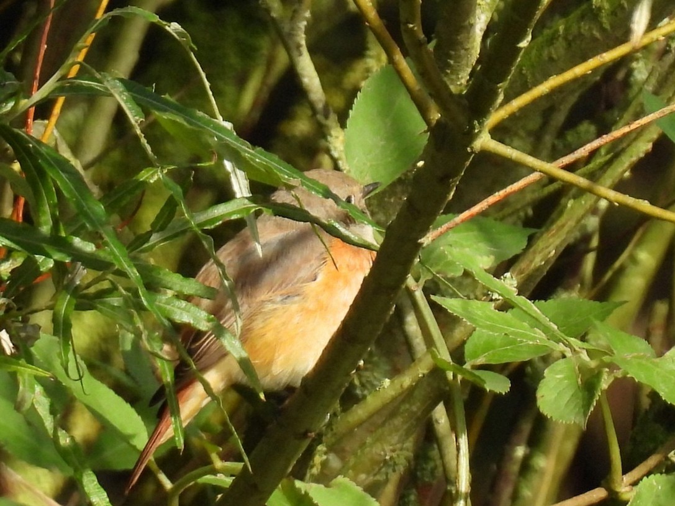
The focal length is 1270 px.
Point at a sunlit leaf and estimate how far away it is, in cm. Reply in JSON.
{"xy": [383, 130], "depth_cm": 42.2}
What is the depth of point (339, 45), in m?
0.576
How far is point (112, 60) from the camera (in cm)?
55.1
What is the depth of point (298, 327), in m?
0.551
